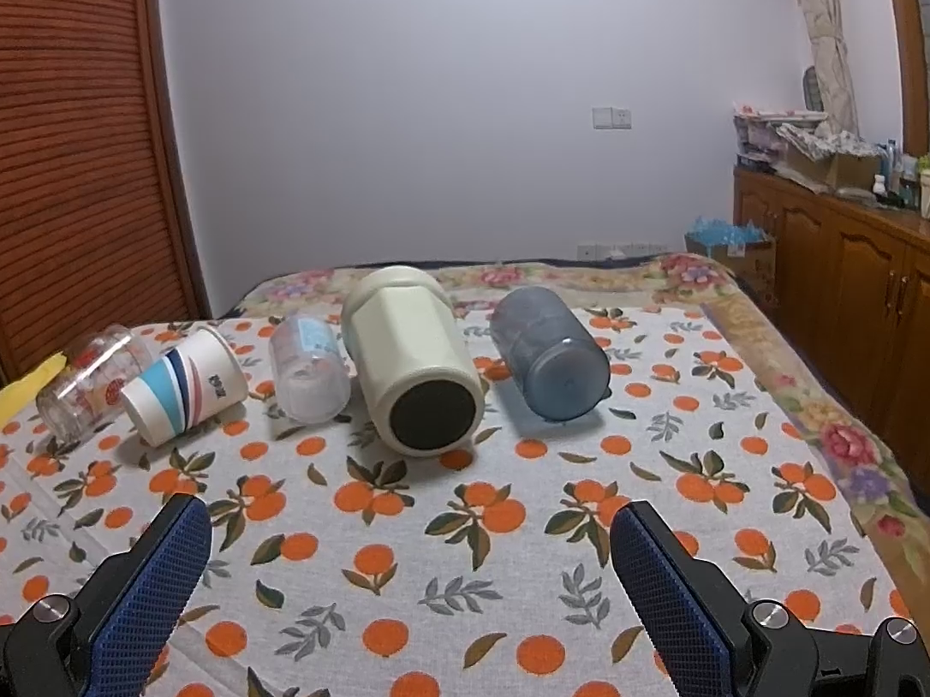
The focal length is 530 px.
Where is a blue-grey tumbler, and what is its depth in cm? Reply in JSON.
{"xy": [550, 354], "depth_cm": 33.2}
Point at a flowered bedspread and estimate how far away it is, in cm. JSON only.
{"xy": [854, 455], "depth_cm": 58.9}
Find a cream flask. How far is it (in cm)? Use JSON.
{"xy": [412, 365], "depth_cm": 30.5}
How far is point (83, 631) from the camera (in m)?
0.06
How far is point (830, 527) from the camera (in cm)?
21.6
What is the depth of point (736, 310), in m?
1.06
